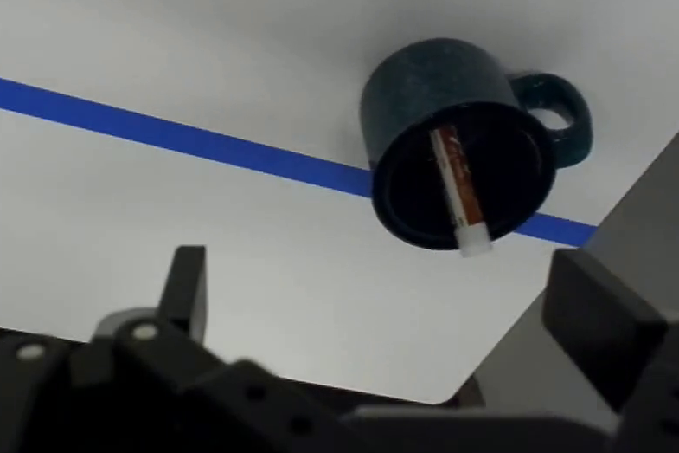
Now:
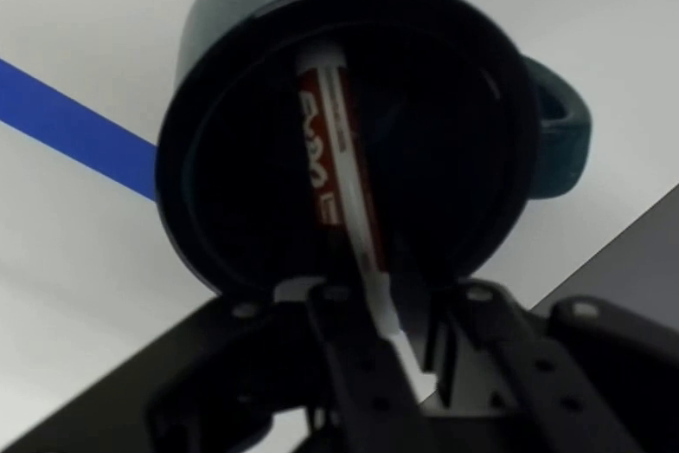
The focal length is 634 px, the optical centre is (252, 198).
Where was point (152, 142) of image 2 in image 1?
[350, 168]
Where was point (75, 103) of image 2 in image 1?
[306, 159]
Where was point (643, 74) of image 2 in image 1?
[644, 60]
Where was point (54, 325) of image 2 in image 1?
[313, 275]
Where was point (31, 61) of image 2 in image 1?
[281, 145]
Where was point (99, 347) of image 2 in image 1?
[341, 282]
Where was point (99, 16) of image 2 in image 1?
[311, 116]
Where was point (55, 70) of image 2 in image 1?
[293, 146]
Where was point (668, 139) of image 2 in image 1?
[676, 89]
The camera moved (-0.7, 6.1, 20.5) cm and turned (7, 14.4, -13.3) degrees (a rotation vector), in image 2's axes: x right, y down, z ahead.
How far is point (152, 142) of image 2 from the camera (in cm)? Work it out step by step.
Same point in image 1: (350, 168)
Lens distortion: small
Without the rotation = (350, 168) rotated by (-7, -14.4, 13.3) degrees = (186, 250)
Disparity in y = 250 - 142 = 108 px
Pixels from centre = 250 - 198 = 52 px
Depth = (focal length · move down - pixels from centre · move ahead) / disparity = (634 · 6.1 - 52 · 20.5) / 108 = (3867.4 - 1066) / 108 = 2801.4 / 108 = 25.9 cm
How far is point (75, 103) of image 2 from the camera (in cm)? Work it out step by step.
Same point in image 1: (306, 159)
Lens distortion: small
Without the rotation = (306, 159) rotated by (-7, -14.4, 13.3) degrees = (145, 231)
Disparity in y = 231 - 103 = 128 px
Pixels from centre = 231 - 198 = 33 px
Depth = (focal length · move down - pixels from centre · move ahead) / disparity = (634 · 6.1 - 33 · 20.5) / 128 = (3867.4 - 676.5) / 128 = 3190.9 / 128 = 24.9 cm
